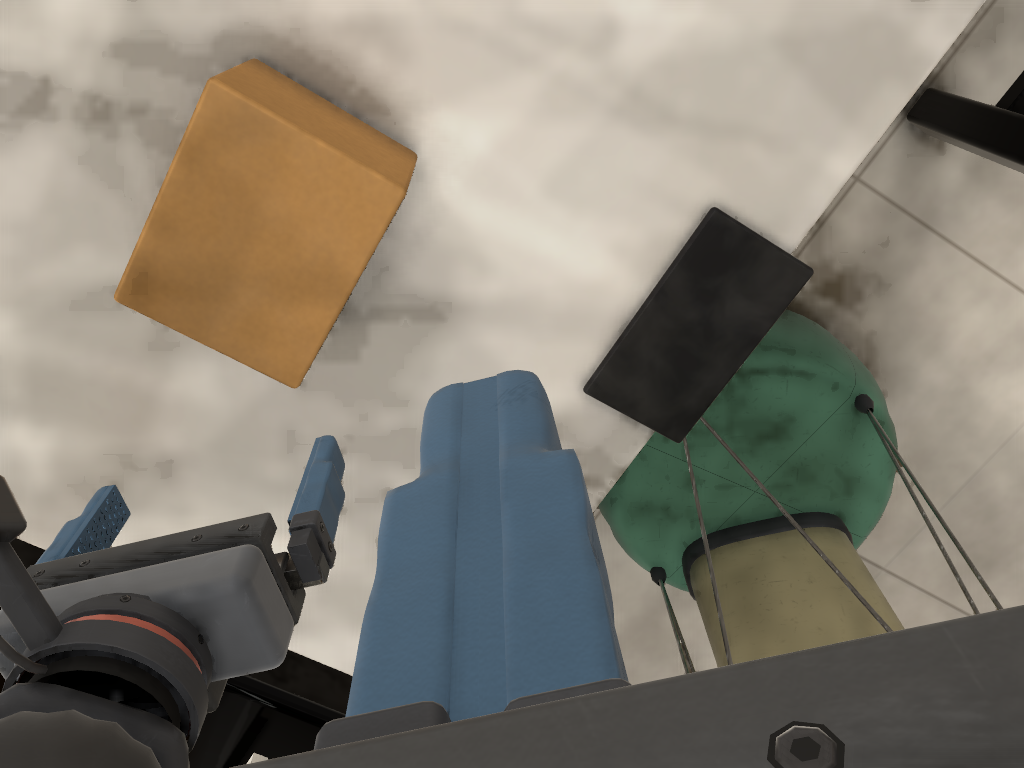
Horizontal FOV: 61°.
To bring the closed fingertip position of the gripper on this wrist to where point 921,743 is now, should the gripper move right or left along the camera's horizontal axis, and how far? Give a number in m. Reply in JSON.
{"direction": "right", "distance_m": 0.028}

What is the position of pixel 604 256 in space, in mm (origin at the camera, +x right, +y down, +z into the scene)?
(71, -98, 670)

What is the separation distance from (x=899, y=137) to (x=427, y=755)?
1.583 meters

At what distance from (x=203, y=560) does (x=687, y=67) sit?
0.464m

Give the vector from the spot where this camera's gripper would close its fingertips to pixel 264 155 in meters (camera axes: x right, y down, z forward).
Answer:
(-0.145, -0.144, 0.369)

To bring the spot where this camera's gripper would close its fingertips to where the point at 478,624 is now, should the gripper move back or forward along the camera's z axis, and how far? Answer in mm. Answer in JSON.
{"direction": "back", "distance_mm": 59}

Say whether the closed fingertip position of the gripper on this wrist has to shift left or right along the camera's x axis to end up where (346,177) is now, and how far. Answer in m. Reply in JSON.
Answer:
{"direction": "left", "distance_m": 0.097}

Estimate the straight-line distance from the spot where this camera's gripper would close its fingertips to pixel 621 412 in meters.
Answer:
0.579

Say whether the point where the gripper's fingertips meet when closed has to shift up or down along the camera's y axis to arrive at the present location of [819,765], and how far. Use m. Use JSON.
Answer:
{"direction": "down", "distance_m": 0.016}

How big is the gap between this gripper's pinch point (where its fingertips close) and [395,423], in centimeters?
58.5

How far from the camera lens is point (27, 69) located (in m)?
0.598

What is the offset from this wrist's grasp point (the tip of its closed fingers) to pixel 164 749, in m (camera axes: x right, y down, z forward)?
(-0.118, 0.120, 0.151)

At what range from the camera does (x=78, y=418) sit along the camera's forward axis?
0.718 metres

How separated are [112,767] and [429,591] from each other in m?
0.214

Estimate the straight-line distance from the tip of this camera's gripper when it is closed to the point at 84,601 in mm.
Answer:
247

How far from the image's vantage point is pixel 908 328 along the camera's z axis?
159.5cm

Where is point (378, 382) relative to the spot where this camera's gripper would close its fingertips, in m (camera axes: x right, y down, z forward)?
(-0.106, -0.009, 0.559)

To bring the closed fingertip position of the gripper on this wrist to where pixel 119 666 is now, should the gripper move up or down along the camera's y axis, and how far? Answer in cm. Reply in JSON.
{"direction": "down", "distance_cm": 9.1}

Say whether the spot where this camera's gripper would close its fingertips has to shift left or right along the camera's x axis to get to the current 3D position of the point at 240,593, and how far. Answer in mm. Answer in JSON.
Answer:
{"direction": "left", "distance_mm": 100}

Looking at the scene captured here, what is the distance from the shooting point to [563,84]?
0.614 meters
